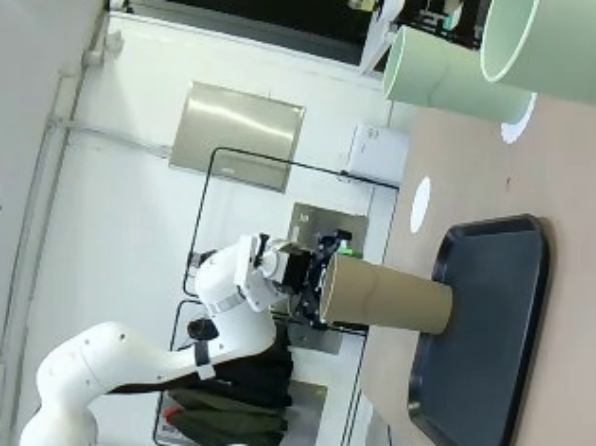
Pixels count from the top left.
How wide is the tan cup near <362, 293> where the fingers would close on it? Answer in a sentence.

Side to side, the width of the tan cup near <362, 293> is about 7.1 centimetres.

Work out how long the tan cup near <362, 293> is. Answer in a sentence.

From one end to the other, the tan cup near <362, 293> is roughly 16.2 centimetres.

